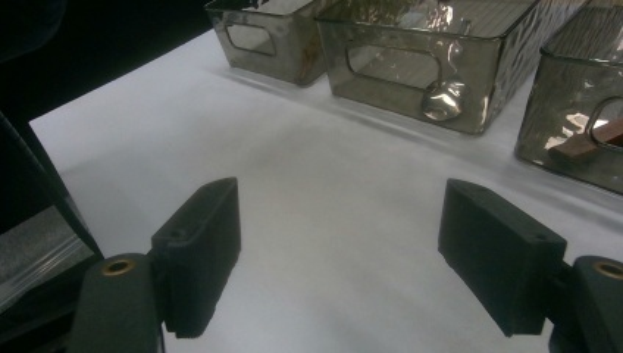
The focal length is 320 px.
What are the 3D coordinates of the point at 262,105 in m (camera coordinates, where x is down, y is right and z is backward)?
(-0.075, -0.052, -0.338)

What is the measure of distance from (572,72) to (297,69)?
0.766 feet

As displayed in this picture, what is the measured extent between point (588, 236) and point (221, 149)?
0.273 metres

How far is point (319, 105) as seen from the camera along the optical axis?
1.036 feet

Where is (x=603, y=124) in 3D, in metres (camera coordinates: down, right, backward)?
(-0.027, 0.154, -0.167)

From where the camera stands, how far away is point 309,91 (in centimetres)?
33.7

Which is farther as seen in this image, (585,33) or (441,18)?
(441,18)

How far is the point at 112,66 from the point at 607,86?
110.6 cm

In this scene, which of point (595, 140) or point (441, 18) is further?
point (441, 18)

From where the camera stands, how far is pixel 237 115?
0.335 meters

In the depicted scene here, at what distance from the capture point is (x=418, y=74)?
0.775ft

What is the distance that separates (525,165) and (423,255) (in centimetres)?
9.9

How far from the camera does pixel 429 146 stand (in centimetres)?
24.4

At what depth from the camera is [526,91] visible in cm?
26.4

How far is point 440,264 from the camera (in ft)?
0.589

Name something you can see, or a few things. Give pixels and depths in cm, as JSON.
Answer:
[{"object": "spoon bowl", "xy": [440, 100], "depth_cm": 23.8}]

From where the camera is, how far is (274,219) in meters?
0.227

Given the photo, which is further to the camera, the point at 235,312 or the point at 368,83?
the point at 368,83
